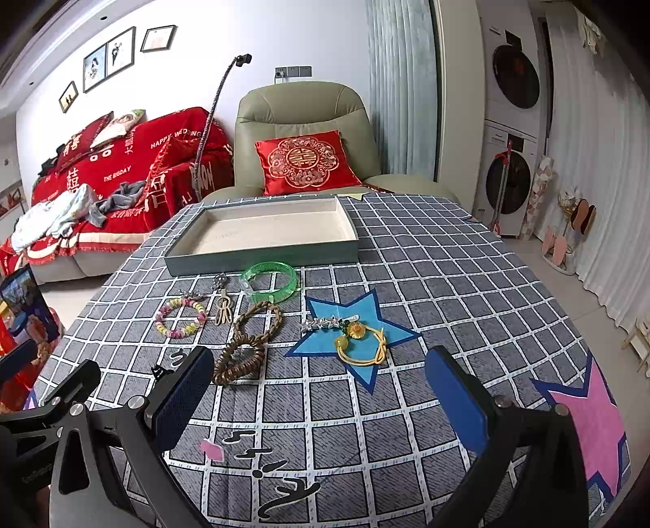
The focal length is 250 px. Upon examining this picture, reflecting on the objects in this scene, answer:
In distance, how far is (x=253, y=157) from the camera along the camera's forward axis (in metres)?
1.125

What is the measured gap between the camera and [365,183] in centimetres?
98.2

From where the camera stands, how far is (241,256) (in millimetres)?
332

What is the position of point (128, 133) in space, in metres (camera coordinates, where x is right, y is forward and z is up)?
(-1.390, 1.202, 1.053)

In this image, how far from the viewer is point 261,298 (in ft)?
0.936

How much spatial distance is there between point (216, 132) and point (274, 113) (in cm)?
53.9

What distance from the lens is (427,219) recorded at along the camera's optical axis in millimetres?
489

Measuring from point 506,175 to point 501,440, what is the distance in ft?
5.263

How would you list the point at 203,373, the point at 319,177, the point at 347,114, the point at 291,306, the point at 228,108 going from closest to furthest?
the point at 203,373
the point at 291,306
the point at 319,177
the point at 347,114
the point at 228,108

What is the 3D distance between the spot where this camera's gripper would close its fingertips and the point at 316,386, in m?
0.092

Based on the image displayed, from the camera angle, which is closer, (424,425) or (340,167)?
(424,425)

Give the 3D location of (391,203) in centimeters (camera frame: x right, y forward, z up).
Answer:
(17.4, 56.2, 17.6)

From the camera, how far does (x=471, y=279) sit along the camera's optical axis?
0.312m

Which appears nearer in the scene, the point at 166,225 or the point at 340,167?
the point at 166,225

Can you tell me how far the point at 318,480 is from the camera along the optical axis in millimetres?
131

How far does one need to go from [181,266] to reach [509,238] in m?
2.234

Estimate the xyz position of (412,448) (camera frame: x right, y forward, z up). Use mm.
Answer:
(70, 146, -128)

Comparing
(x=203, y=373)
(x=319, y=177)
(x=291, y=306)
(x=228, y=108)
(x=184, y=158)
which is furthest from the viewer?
(x=228, y=108)

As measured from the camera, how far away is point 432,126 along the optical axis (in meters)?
0.925

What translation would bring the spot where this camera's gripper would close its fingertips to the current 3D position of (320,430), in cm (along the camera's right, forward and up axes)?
(0.0, 3.7, -8.1)

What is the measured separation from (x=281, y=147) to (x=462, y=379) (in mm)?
1166

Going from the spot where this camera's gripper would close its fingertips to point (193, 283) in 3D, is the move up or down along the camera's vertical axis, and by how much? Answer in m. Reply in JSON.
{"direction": "up", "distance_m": 0.028}

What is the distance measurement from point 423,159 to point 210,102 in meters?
1.527

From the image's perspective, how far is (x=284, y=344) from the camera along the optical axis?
0.790ft

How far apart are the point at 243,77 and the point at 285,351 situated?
6.295 feet

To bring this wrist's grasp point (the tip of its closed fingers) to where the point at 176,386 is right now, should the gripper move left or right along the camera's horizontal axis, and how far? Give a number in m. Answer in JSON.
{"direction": "left", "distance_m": 0.051}
